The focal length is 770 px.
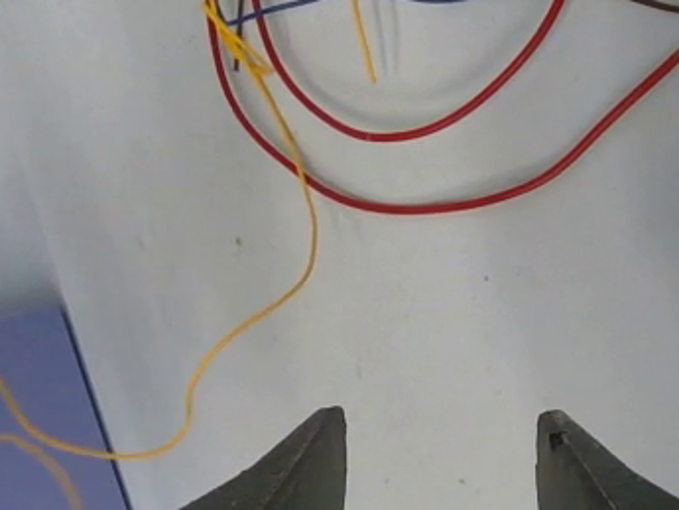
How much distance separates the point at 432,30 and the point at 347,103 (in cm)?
4.5

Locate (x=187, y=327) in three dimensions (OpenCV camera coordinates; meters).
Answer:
(-0.074, 0.037, 0.393)

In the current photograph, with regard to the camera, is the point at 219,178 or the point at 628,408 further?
the point at 219,178

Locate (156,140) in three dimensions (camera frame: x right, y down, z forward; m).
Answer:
(-0.083, -0.052, 0.376)

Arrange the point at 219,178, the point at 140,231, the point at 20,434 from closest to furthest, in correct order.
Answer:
the point at 219,178
the point at 140,231
the point at 20,434

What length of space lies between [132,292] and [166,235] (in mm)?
46

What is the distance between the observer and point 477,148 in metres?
0.270

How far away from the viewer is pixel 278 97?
0.322m

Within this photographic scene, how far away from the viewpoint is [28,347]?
436 millimetres

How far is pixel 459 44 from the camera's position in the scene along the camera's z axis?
0.872 feet

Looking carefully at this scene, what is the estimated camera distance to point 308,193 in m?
0.323

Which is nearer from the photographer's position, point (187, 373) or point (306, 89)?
point (306, 89)

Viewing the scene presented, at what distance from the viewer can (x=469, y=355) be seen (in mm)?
290

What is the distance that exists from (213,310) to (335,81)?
13.2 centimetres

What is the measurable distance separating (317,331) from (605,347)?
131 millimetres

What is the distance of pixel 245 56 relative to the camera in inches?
12.91

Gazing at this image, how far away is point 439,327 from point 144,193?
17.1 cm

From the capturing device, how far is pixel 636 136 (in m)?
0.233

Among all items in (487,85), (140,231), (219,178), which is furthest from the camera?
(140,231)

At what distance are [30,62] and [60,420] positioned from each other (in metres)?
0.189

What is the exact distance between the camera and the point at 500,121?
26.2 centimetres

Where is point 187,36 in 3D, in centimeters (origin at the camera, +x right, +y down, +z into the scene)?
(-6.3, -9.2, 34.7)

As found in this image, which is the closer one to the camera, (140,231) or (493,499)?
(493,499)
